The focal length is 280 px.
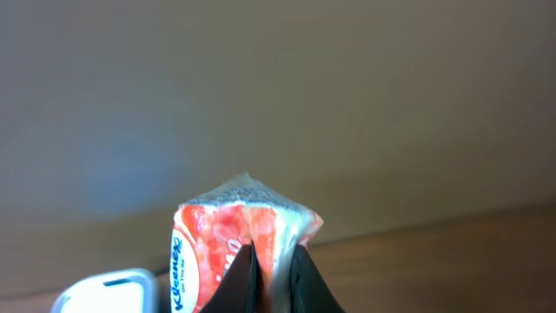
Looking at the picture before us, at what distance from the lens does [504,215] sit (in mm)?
399

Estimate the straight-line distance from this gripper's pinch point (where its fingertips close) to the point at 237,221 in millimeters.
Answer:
18

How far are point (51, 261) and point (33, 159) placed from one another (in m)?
0.162

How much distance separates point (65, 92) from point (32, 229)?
7.14 inches

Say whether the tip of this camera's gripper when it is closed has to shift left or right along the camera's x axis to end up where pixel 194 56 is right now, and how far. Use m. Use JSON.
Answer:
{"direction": "left", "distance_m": 0.061}

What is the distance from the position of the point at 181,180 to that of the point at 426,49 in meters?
0.258

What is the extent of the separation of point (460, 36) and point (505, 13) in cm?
3.5

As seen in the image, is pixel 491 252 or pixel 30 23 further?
pixel 491 252

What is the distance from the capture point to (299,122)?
0.264m

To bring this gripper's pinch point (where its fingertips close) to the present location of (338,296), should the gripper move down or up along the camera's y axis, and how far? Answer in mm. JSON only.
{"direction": "down", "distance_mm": 134}

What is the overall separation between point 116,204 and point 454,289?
0.395 meters

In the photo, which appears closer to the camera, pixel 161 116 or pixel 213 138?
pixel 161 116

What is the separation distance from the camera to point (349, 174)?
0.319 m

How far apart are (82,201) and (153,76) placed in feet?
0.538

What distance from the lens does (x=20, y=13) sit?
178 millimetres

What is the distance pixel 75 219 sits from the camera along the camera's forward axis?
0.299 metres

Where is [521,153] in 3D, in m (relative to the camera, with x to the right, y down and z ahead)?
(0.302, -0.003, 0.342)

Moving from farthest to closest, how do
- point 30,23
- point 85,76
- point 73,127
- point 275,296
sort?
point 73,127
point 85,76
point 30,23
point 275,296

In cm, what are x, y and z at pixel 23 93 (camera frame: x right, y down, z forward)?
(-19.0, -4.7, 21.0)

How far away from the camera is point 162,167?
0.274 m

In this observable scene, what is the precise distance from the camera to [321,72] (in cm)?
23.6

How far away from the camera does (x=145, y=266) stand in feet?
1.222

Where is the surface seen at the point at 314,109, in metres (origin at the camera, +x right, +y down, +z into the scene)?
(0.035, -0.042, 0.257)

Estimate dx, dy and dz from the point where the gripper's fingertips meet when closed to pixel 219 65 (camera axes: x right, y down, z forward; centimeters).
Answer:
(-4.3, -10.5, 12.4)

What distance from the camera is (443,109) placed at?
28.1 cm

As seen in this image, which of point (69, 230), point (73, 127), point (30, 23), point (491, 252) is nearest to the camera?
point (30, 23)
